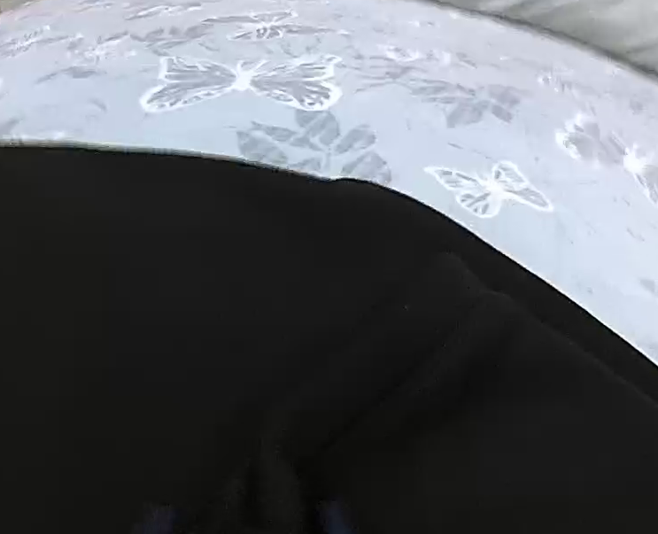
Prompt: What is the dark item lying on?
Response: It is on a pale fabric with a printed butterfly and leaf pattern.

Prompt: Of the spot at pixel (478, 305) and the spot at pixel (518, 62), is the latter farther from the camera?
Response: Yep

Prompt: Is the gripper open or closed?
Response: The gripper's fingers can't be made out clearly, so it isn't possible to tell.

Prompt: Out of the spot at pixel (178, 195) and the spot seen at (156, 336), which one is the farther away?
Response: The spot at pixel (178, 195) is further.

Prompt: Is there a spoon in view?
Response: No, there isn't.

